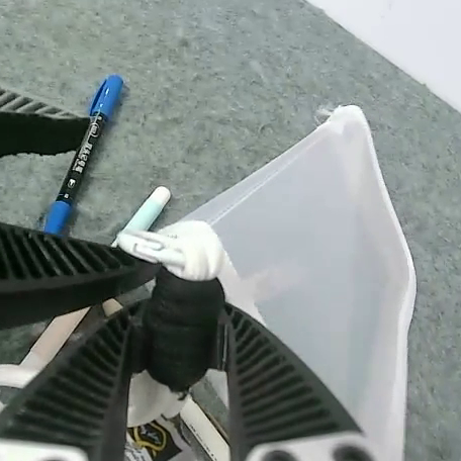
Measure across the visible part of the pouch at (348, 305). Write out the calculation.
True size: about 17.7 cm
Edge pixels: (271, 162), (405, 410)
Size in the image = sqrt((405 - 271)^2 + (410 - 162)^2) = 282 px
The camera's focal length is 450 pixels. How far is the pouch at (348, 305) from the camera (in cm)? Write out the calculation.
Distance from the camera = focal length * true size / size in the image = 450 * 17.7 / 282 = 28.2 cm
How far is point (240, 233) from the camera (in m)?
0.295
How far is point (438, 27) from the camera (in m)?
0.372
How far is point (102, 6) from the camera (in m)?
0.358
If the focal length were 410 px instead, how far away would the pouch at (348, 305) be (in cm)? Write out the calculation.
Distance from the camera = focal length * true size / size in the image = 410 * 17.7 / 282 = 25.7 cm
